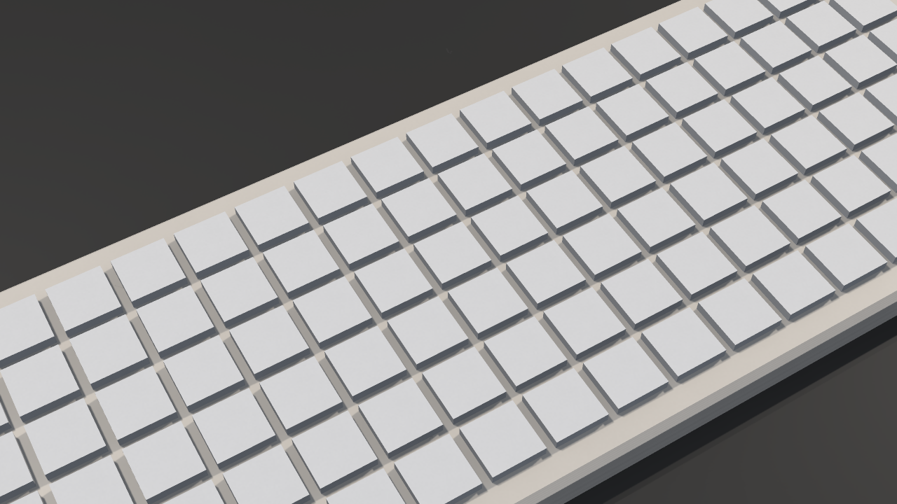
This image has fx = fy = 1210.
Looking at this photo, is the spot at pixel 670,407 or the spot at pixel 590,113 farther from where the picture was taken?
The spot at pixel 590,113
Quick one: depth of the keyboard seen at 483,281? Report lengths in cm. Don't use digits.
Thirty-four centimetres
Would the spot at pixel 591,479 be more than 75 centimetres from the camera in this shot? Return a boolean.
False
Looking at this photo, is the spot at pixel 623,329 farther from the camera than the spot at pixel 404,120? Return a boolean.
False
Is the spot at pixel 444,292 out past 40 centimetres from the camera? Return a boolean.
False
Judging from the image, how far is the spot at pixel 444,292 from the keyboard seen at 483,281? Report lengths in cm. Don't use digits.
One centimetre
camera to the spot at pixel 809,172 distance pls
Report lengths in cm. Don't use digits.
Thirty-six centimetres
